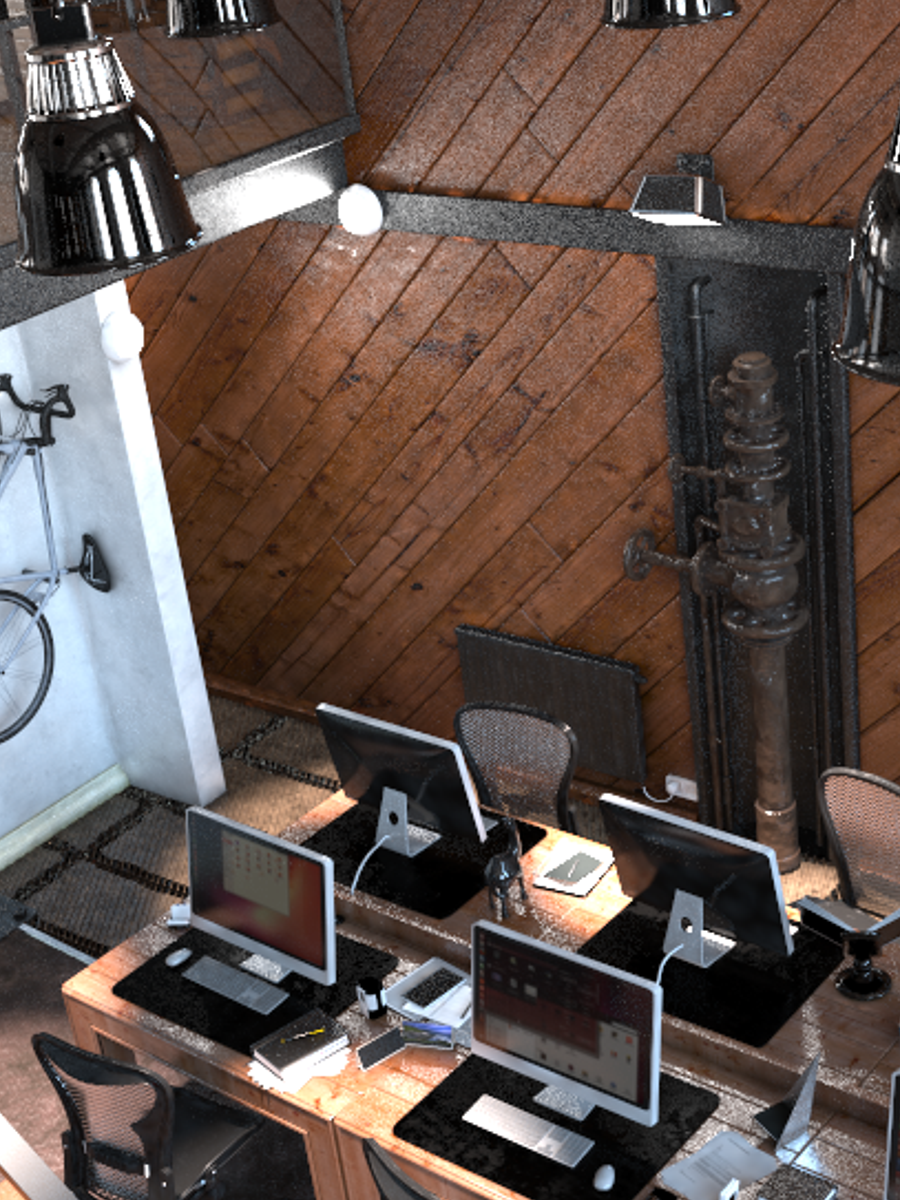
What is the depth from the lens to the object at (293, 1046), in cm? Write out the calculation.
Edge pixels: (254, 1082), (344, 1027)
True size parallel to the image plane ~ 35.7 cm
Size in the image = sqrt((344 - 254)**2 + (1082 - 1027)**2) = 105 px
Focal length ~ 1960 px
Distance = focal length * true size / size in the image = 1960 * 35.7 / 105 = 666.4 cm
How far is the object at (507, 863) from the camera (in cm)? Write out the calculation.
Edge pixels: (504, 815), (520, 916)
True size parallel to the image plane ~ 38.0 cm
Size in the image = sqrt((520 - 504)**2 + (916 - 815)**2) = 102 px
Distance = focal length * true size / size in the image = 1960 * 38.0 / 102 = 730.2 cm
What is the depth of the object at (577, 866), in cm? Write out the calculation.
Edge pixels: (530, 851), (612, 851)
True size parallel to the image plane ~ 31.1 cm
Size in the image = 612 - 530 = 82 px
Distance = focal length * true size / size in the image = 1960 * 31.1 / 82 = 743.4 cm
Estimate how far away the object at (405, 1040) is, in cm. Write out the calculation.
Edge pixels: (357, 1052), (455, 1031)
True size parallel to the image plane ~ 34.2 cm
Size in the image = sqrt((455 - 357)**2 + (1052 - 1031)**2) = 100 px
Distance = focal length * true size / size in the image = 1960 * 34.2 / 100 = 670.3 cm
